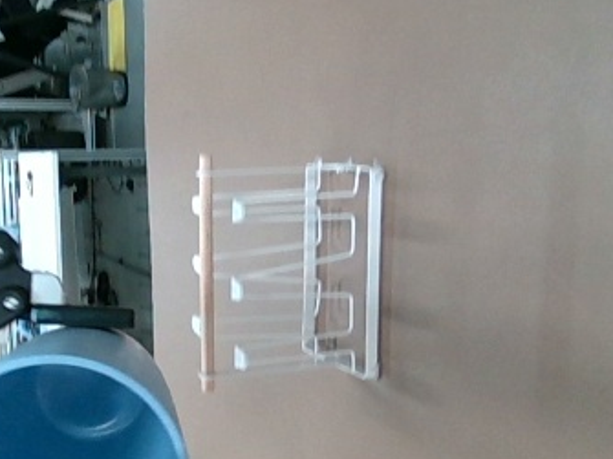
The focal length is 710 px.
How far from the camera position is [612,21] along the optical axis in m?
0.536

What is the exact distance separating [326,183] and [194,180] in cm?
41.8

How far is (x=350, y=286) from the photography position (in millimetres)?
823

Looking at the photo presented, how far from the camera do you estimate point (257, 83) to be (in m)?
1.000

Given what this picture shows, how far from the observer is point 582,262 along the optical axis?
1.851 feet

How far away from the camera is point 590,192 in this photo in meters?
0.556

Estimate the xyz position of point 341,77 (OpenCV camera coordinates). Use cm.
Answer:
(3.7, -17.1, 82.3)

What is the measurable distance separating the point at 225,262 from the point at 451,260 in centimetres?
46.2

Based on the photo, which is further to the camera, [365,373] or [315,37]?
[315,37]

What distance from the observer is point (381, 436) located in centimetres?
79.0

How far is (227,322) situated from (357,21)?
0.474 metres

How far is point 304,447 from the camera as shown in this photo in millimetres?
941

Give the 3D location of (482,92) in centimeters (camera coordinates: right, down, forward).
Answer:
(14.9, -11.8, 64.4)

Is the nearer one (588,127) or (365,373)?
(588,127)

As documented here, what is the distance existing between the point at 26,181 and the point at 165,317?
4.864 ft

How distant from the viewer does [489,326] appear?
647mm

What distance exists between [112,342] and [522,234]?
1.438ft

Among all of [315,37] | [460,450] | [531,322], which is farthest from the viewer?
[315,37]

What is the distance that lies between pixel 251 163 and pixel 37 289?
750 millimetres

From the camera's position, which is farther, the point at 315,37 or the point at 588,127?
the point at 315,37

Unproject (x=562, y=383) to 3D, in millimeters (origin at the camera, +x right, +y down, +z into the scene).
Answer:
(200, 122, 583)

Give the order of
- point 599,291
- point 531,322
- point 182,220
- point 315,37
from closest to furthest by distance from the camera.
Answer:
point 599,291 → point 531,322 → point 315,37 → point 182,220

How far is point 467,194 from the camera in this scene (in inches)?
26.14
